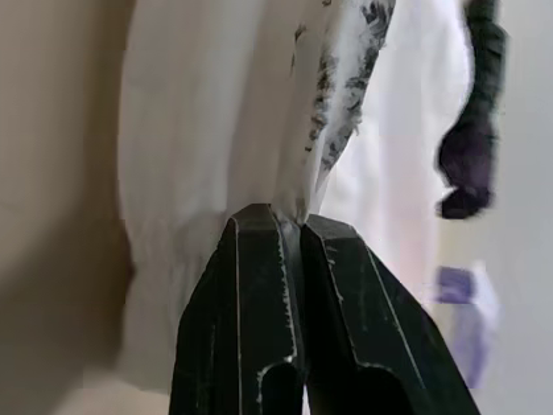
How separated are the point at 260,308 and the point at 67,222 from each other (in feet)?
0.16

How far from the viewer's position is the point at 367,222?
7.90 inches

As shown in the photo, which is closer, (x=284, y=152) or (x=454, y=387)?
(x=454, y=387)

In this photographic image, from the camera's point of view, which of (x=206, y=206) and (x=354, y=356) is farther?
(x=206, y=206)

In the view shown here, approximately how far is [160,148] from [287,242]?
0.098 feet

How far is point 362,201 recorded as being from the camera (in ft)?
0.64

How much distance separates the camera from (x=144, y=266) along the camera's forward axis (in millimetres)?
97

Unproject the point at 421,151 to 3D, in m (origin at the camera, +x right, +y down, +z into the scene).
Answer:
(0.067, -0.026, 0.243)

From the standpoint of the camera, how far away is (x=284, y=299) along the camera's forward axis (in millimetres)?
66

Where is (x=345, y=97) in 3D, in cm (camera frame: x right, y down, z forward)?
(1.1, -1.8, 8.3)

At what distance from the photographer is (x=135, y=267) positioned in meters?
0.10

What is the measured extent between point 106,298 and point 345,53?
0.06 metres

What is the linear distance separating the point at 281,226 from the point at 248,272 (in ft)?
0.05

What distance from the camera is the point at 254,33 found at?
87 millimetres

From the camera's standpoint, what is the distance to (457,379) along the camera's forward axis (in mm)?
62

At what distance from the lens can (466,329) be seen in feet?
1.61

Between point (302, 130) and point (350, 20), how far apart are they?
0.02m

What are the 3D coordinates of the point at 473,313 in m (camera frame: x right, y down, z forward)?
(0.178, 0.096, 0.483)

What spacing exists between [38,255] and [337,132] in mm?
55

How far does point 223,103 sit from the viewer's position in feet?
0.29
